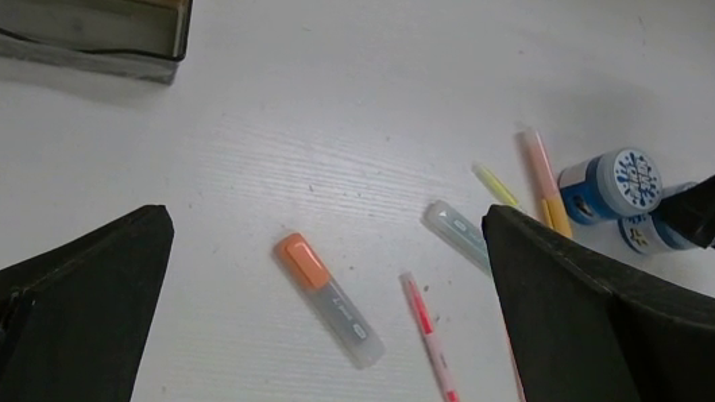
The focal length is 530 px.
<question>Of the blue jar at (615, 185) and the orange highlighter at (297, 255), which is a longer way from the camera?</question>
<answer>The blue jar is the farther one.</answer>
<question>What distance is the pink-red pen from the camera at in centimeters?</question>
<answer>Estimated at 43.8 cm.</answer>
<question>Can the hand, opened 3 cm, get around the blue jar at (615, 185)?</question>
<answer>No</answer>
<question>How much is the distance from the orange highlighter at (297, 255) to the pink-red pen at (414, 298) in centimeters?</question>
<answer>I'd say 11.0 cm.</answer>
